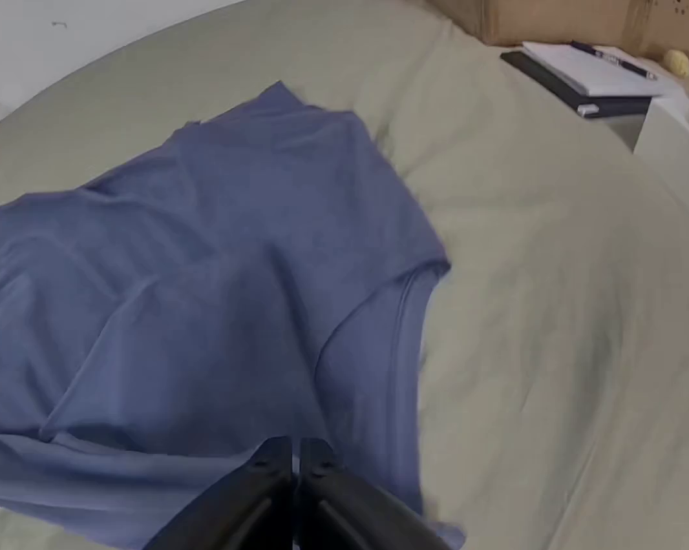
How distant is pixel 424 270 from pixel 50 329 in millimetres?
298

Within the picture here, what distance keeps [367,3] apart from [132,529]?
32.12 inches

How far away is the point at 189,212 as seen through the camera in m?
0.283

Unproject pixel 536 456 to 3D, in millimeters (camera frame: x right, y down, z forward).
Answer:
(106, 94, 166)

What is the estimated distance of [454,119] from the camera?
1.067 ft

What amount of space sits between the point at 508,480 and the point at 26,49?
140.4cm

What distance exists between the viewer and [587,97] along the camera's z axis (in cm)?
32.1

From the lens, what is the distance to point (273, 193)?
284 mm

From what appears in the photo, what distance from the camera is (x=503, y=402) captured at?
0.609 feet

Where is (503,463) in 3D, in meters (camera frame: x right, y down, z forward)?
(0.086, 0.096, 0.167)

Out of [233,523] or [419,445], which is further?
[419,445]

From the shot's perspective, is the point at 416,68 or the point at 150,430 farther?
the point at 416,68

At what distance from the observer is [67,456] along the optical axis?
0.175 metres

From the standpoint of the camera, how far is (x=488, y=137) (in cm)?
30.6

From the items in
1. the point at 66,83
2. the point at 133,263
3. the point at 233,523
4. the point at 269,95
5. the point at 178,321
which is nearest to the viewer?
the point at 233,523

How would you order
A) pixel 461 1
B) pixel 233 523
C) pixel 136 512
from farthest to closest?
1. pixel 461 1
2. pixel 136 512
3. pixel 233 523

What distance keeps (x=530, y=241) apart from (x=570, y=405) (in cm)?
11.5

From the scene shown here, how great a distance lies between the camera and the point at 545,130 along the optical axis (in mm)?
307

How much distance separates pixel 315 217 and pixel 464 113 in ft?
0.633

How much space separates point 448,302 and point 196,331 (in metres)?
0.163

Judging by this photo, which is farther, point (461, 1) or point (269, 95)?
point (461, 1)

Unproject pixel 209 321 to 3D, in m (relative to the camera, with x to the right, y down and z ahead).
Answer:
(-0.088, 0.030, 0.229)

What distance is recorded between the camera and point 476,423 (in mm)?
181
